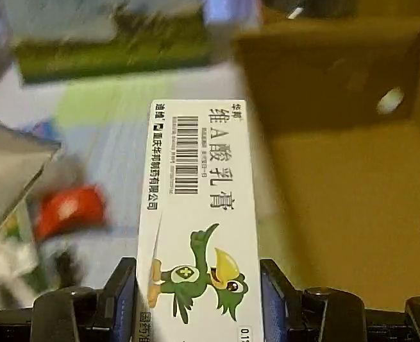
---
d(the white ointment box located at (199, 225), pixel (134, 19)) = 508 millimeters
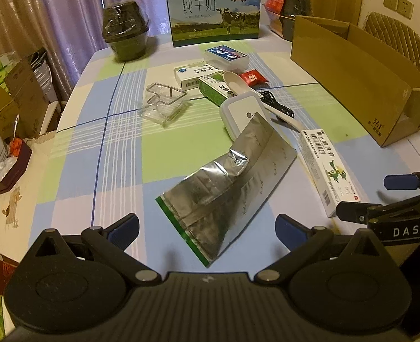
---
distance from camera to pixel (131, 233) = 121 millimeters
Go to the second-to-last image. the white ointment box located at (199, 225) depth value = 147 millimeters
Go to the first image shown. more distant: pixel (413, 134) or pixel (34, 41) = pixel (34, 41)
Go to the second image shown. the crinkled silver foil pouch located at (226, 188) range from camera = 196 millimeters
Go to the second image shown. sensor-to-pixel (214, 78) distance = 359 millimeters
